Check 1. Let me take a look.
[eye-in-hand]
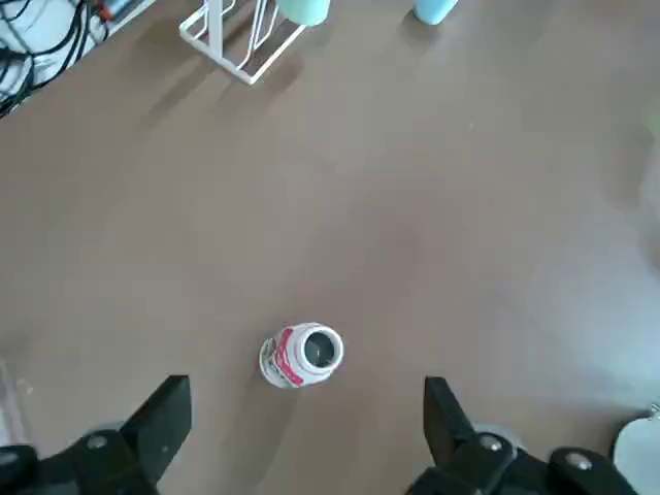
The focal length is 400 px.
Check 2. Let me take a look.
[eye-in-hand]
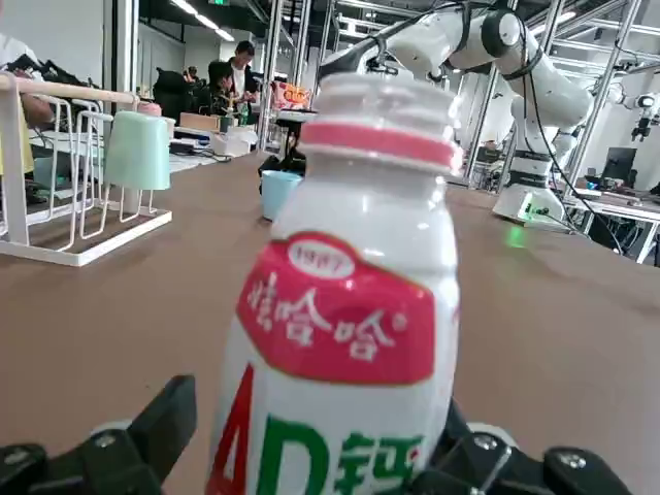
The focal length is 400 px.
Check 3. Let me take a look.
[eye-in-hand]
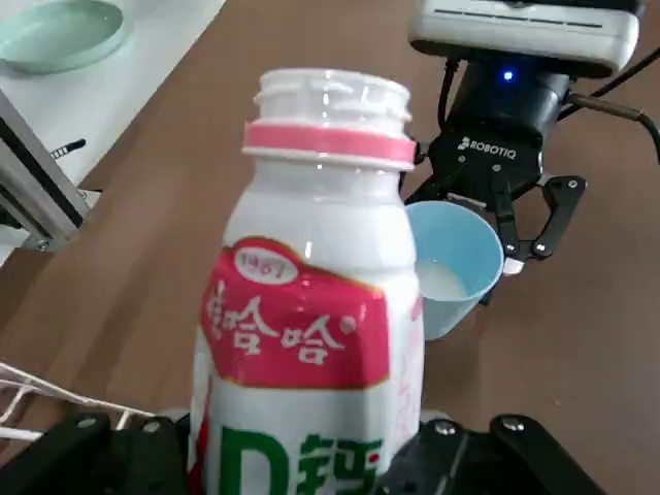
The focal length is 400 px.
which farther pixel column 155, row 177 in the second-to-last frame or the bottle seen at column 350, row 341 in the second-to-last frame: Pixel column 155, row 177 in the second-to-last frame
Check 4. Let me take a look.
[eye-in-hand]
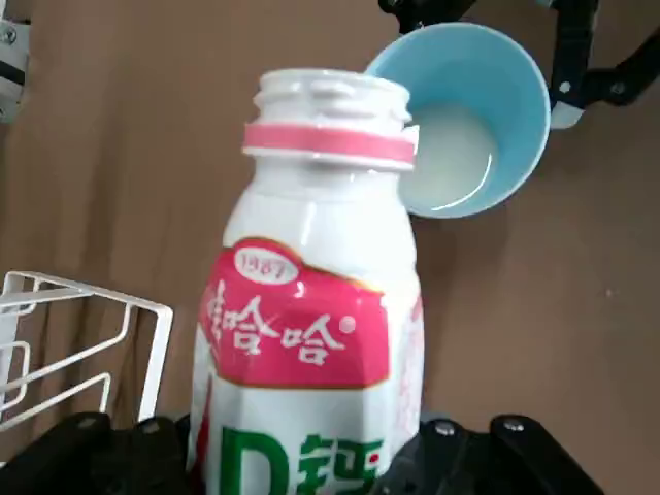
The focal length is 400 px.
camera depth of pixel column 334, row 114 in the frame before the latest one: 8 cm
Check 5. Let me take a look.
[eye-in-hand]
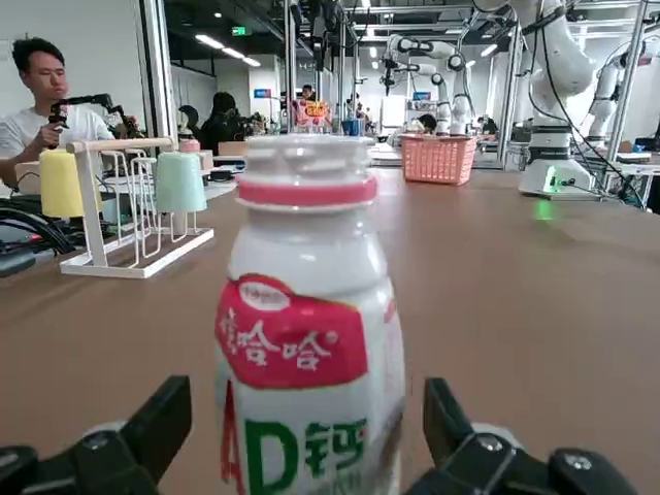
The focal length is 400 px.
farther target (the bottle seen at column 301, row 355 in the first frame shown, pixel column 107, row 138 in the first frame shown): Pixel column 107, row 138 in the first frame shown
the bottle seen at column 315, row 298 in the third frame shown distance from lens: 8 cm
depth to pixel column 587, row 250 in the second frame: 97 cm
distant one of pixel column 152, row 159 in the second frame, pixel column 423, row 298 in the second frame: Pixel column 152, row 159 in the second frame
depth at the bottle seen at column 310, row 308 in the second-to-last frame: 8 cm
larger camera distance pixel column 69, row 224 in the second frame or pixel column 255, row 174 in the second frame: Pixel column 255, row 174 in the second frame
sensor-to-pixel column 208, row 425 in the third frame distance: 9 cm
